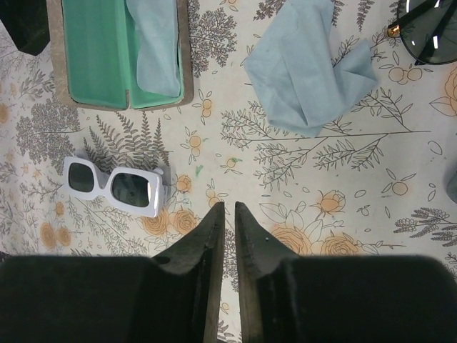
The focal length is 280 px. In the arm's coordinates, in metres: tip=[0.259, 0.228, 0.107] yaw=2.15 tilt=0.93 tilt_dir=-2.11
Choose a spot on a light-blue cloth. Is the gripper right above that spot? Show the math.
Light-blue cloth: pixel (303, 93)
Where the gripper would land: (286, 191)
Gap right in the picture ≈ 0.018 m
Gap up in the picture ≈ 0.074 m
Picture right, in the arm's axes = (cos(yaw), sin(yaw)) = (cos(2.15), sin(2.15)) = (-0.547, 0.837)
Picture up, in the arm's axes = (-sin(yaw), cos(yaw)) = (-0.837, -0.547)
Move = gap right · picture right + gap up · picture up = 0.018 · (-0.547, 0.837) + 0.074 · (-0.837, -0.547) = (-0.072, -0.025) m
New position = tip + move = (0.259, 0.228) + (-0.072, -0.025) = (0.187, 0.203) m
Length of the move = √((-0.072)² + (-0.025)²) = 0.076 m
Lined up (within 0.02 m)? 0.076 ≥ 0.02, so no
